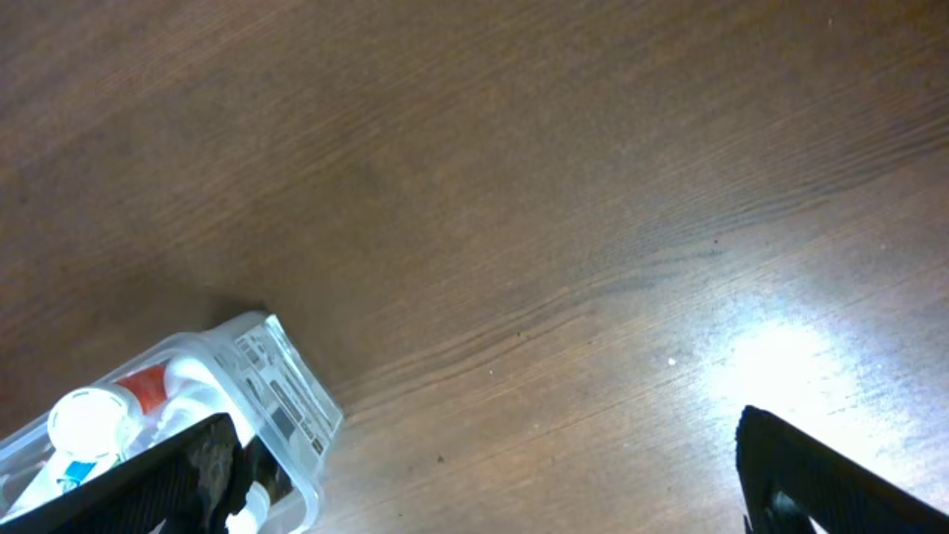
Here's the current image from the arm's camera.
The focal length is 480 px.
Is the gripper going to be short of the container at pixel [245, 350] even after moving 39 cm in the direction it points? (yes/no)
No.

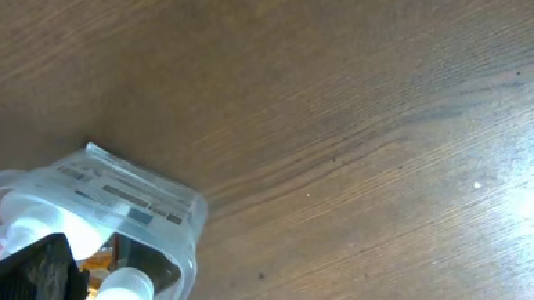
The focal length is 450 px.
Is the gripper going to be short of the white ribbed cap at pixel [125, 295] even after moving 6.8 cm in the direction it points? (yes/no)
Yes.

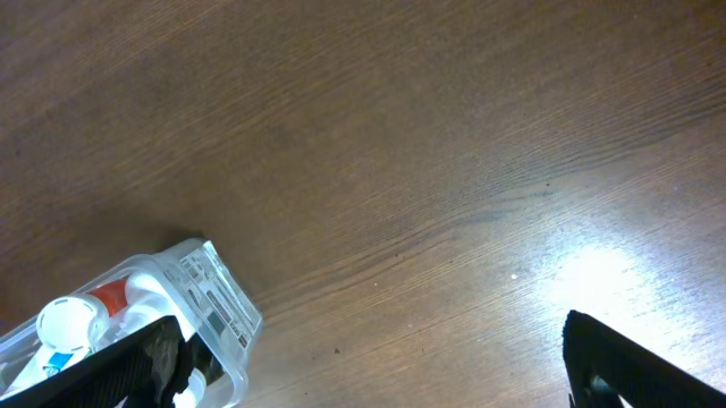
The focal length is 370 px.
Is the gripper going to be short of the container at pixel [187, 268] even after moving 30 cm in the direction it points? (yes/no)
No.

